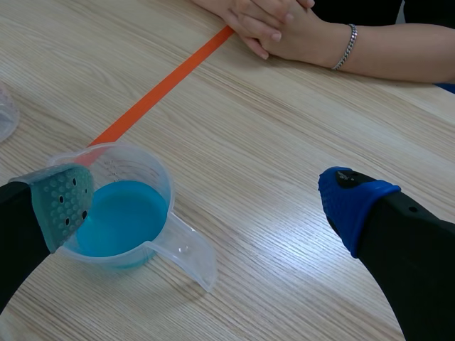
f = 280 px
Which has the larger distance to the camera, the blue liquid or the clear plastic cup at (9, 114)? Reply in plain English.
It would be the clear plastic cup.
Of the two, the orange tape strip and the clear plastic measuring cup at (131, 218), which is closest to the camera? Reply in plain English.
The clear plastic measuring cup, it seems.
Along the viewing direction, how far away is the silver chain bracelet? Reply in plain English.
Estimated at 40.4 cm.
